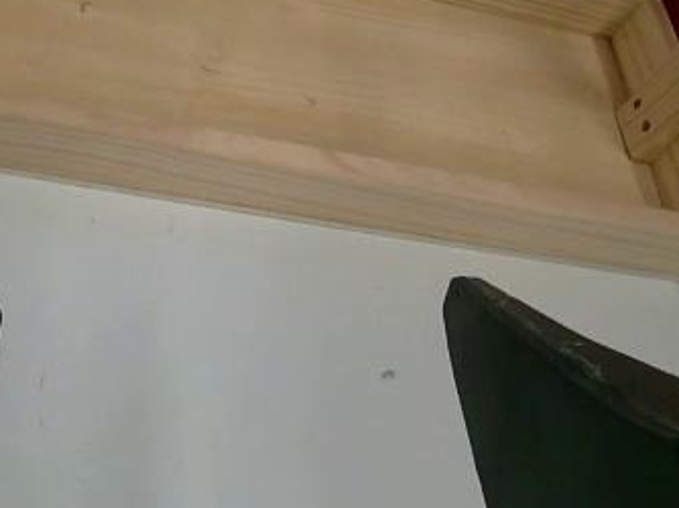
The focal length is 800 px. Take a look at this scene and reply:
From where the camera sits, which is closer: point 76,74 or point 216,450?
point 216,450

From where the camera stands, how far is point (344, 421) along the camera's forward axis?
422 mm

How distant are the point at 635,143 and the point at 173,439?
40.2 centimetres

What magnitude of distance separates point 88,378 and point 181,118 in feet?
0.578

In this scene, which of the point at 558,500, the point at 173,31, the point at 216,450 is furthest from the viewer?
the point at 173,31

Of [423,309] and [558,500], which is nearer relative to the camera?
[558,500]

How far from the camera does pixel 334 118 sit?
52.1cm

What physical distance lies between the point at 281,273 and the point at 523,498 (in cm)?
33.8

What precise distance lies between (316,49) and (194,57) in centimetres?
9.0

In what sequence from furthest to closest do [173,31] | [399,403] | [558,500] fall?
1. [173,31]
2. [399,403]
3. [558,500]

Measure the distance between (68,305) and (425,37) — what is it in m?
0.341

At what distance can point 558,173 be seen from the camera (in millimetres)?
568

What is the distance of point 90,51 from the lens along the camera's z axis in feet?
1.564

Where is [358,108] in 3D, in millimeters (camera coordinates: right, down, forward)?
(12, -99, 533)

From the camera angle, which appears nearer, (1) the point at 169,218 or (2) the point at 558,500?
(2) the point at 558,500

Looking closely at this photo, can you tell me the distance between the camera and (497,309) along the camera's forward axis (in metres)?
0.129

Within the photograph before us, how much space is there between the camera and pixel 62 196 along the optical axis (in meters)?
0.425

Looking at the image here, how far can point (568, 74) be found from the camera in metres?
0.629

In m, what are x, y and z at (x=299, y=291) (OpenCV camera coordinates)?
(-0.023, 0.020, 0.450)

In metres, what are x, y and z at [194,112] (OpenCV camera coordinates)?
(-0.091, -0.089, 0.482)

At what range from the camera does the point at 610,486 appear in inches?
3.68

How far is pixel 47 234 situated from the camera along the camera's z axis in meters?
0.411
